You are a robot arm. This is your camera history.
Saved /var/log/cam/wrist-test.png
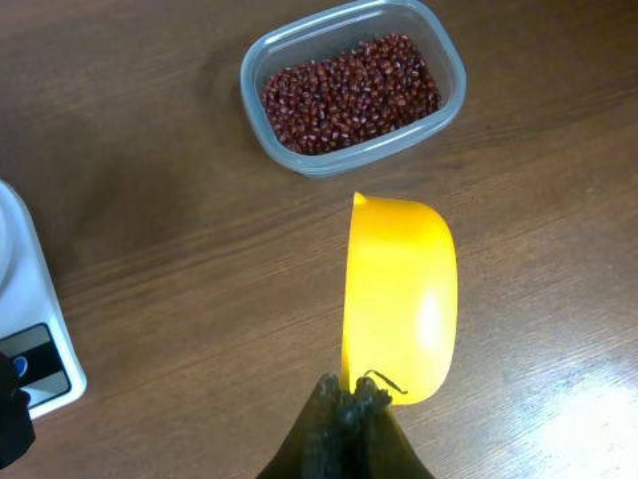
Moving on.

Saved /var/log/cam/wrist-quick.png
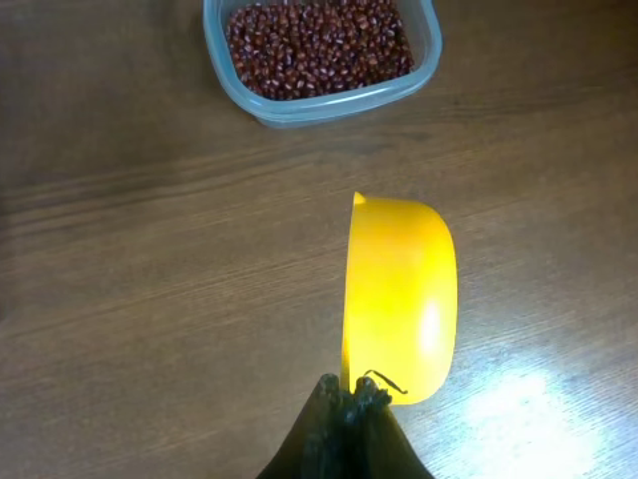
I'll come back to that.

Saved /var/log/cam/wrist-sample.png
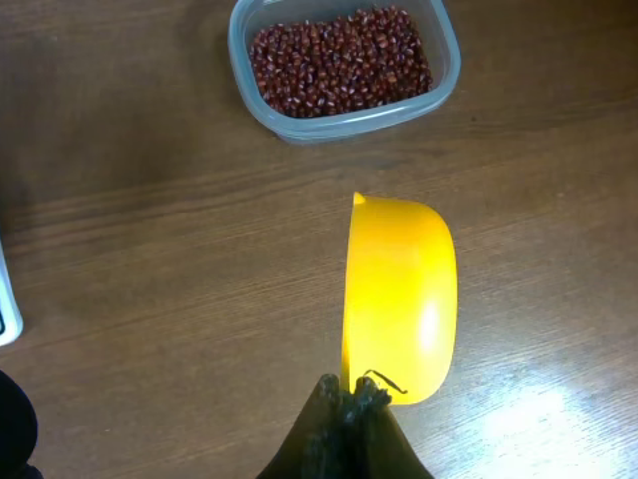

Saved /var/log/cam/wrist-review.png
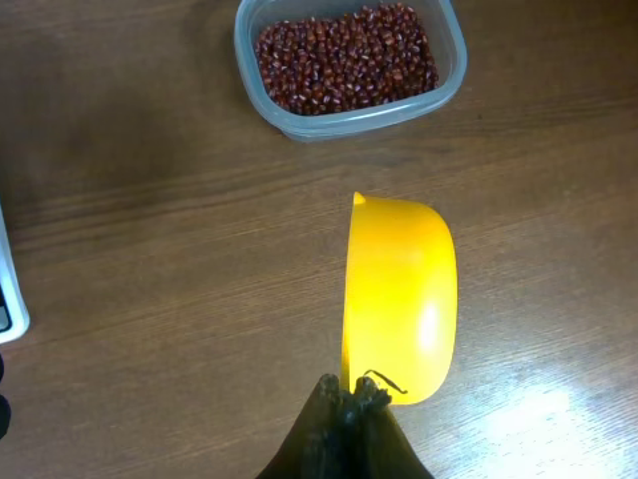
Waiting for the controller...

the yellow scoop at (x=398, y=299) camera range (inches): 3.6
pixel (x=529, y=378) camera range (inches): 13.6
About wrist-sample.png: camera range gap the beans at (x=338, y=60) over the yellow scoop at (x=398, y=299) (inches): 9.5
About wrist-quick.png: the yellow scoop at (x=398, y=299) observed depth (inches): 3.7
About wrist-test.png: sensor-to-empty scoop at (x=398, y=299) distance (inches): 3.7
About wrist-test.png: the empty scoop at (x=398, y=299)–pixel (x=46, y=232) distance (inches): 14.6
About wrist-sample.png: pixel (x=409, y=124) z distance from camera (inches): 14.9
